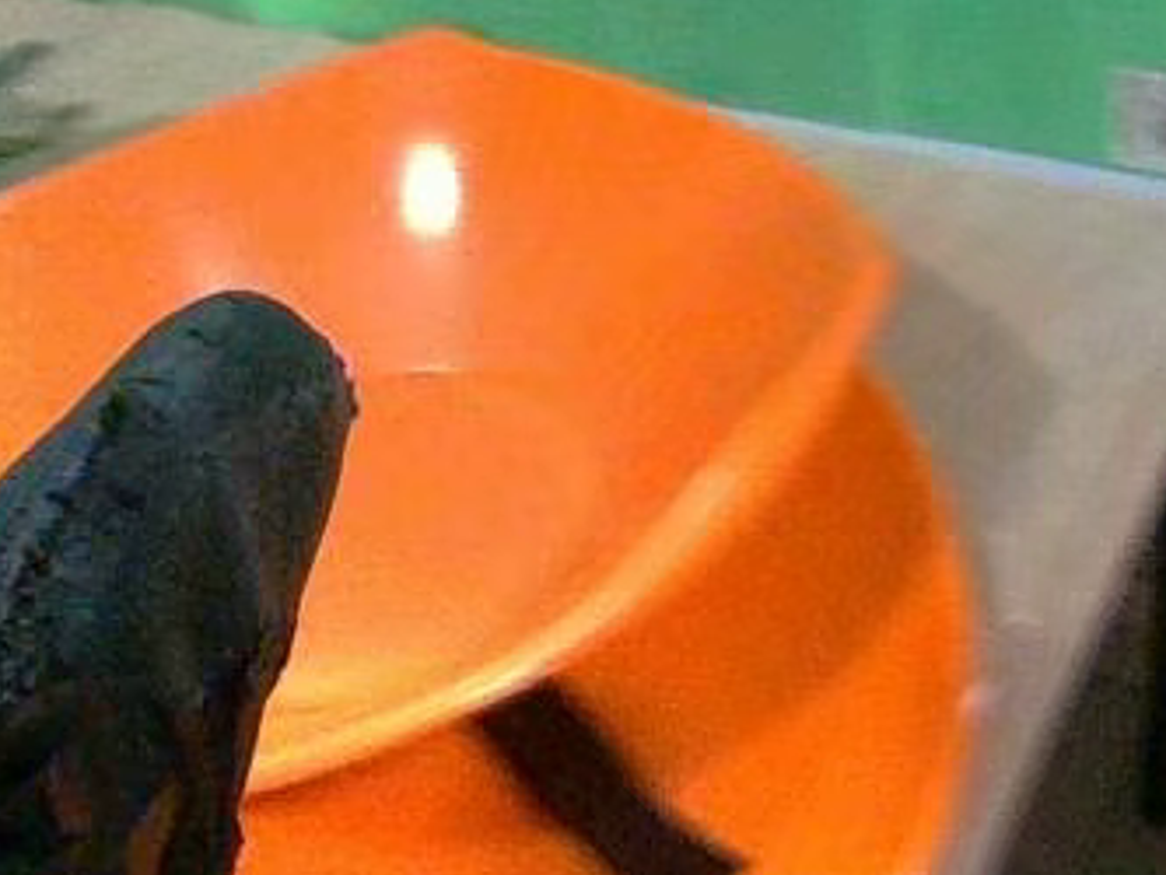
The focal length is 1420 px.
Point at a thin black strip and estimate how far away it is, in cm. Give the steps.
Position in the image: (604, 803)
Edge pixels: (564, 835), (636, 769)
Size in pixels = √((636 - 564)² + (835 - 769)²) = 98 px
Real size ≈ 1.5 cm
Distance = focal length × real size / size in pixels = 1420 × 1.5 / 98 = 21.7 cm
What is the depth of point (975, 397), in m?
0.308
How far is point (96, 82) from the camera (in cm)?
50.8
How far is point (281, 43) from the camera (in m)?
0.504
